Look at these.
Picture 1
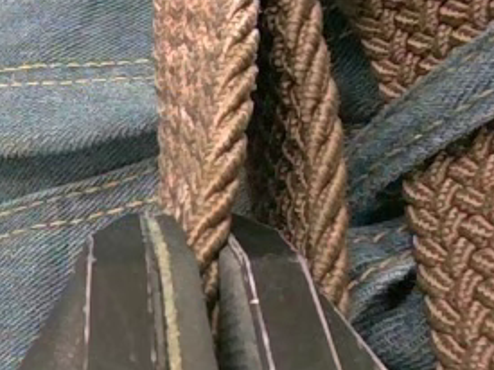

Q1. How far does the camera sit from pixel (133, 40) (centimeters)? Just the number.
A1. 17.3

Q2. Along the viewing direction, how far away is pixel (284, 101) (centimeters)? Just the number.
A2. 9.3

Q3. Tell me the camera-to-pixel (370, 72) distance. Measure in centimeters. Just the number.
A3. 12.9

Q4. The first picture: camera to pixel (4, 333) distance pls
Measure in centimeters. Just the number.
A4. 15.7

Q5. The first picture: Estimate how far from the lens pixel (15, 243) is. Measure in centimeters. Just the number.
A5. 16.4

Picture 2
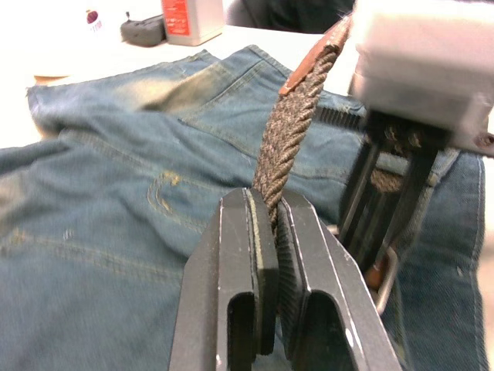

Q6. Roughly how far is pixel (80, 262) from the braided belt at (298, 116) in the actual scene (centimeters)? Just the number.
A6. 18.2

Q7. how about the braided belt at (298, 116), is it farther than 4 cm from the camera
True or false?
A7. true

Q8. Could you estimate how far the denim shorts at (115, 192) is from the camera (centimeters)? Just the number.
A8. 24.6

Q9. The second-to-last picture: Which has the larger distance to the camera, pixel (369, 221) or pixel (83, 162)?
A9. pixel (83, 162)

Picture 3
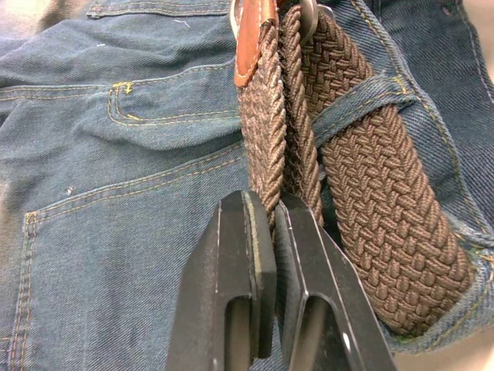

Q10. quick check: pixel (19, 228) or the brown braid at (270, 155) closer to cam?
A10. brown braid at (270, 155)

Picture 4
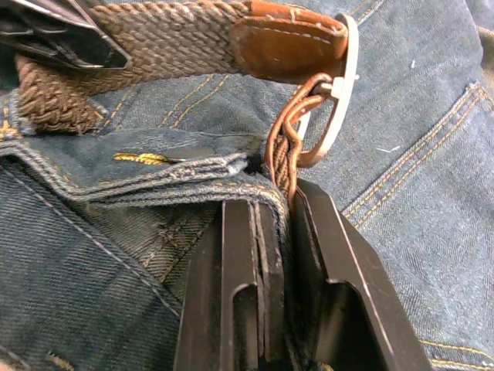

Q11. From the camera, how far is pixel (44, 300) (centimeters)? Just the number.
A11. 8.8

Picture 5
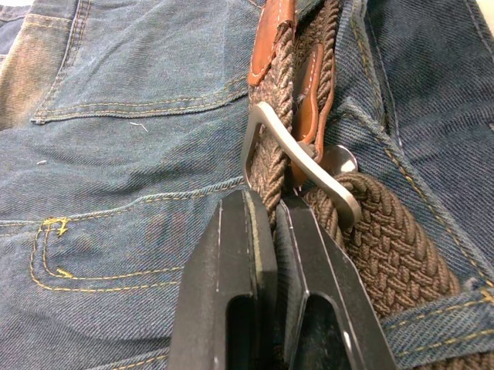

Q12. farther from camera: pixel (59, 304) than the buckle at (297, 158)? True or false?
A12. true

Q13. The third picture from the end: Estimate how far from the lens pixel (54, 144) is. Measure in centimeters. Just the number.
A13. 23.4

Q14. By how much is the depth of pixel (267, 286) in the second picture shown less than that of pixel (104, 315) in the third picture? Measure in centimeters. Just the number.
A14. 11.6

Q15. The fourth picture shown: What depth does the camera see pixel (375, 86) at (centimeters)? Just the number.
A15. 18.0

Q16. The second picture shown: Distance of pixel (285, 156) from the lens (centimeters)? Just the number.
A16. 8.3

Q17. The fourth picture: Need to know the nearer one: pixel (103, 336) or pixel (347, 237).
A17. pixel (347, 237)

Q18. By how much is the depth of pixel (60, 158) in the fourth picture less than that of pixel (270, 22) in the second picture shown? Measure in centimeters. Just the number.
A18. 77.3

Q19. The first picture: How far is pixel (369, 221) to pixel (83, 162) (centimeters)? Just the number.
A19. 7.2

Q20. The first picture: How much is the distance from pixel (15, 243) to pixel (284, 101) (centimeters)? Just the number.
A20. 9.6

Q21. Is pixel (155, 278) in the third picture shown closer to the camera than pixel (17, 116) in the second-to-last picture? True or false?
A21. false

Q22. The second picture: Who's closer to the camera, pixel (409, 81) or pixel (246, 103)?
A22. pixel (409, 81)

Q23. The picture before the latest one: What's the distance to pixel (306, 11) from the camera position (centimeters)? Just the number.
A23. 8.0

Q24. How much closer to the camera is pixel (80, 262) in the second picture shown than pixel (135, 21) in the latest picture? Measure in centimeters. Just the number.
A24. 4.8

